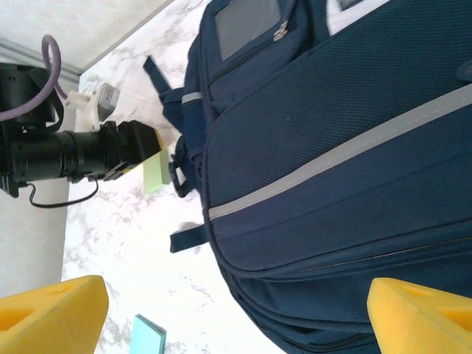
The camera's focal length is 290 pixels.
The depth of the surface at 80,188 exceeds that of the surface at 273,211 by 46.8 centimeters.
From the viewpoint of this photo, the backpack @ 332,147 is 17.5 centimeters away.
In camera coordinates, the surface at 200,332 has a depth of 37.1 centimeters.
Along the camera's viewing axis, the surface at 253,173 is 21.3 centimeters out.
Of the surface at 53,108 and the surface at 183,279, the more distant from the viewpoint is the surface at 183,279.
